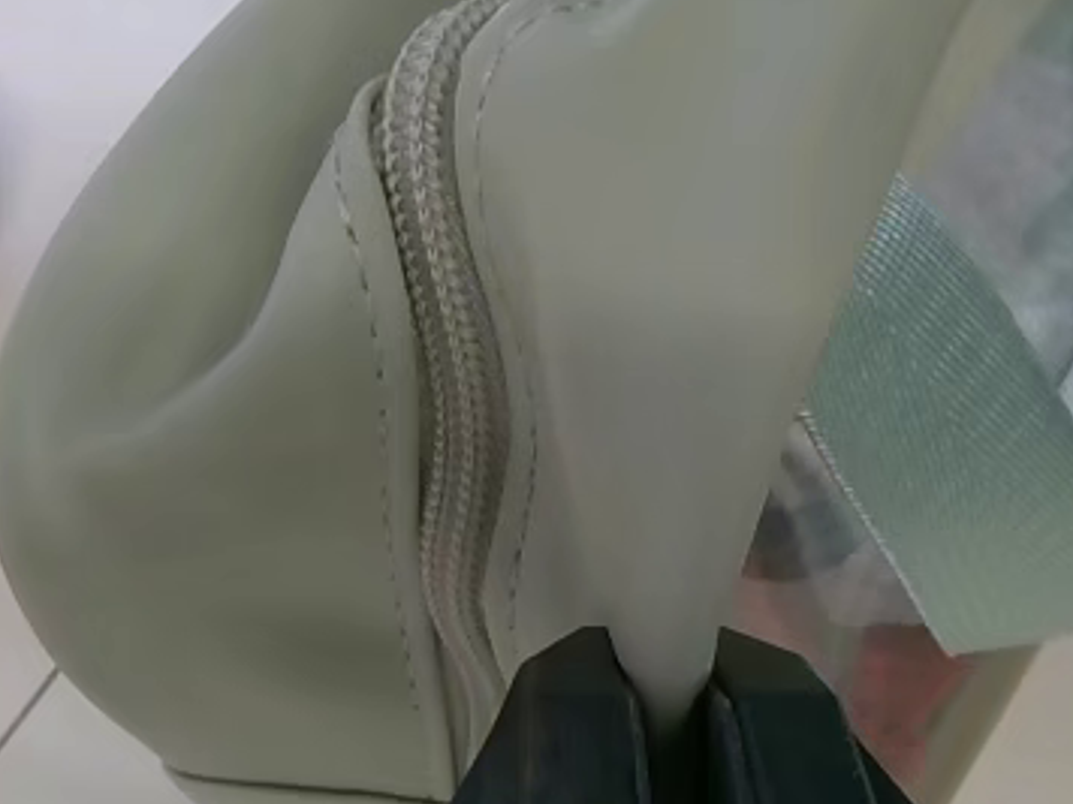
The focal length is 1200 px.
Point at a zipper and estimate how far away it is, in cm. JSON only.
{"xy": [462, 374], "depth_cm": 9.8}
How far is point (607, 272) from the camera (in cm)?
8.5
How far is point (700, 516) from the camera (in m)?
0.085
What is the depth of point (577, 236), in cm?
8.7
